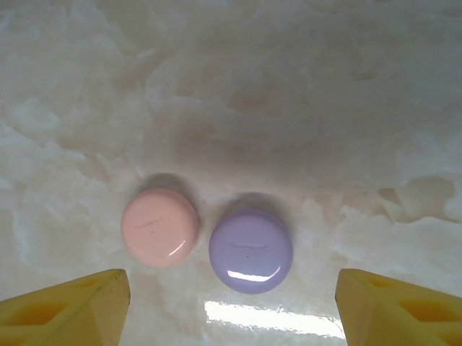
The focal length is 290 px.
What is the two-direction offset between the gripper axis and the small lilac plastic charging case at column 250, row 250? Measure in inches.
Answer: It's 0.4 inches to the right and 1.3 inches down.
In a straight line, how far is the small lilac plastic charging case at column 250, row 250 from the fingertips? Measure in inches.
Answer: That's about 2.6 inches.
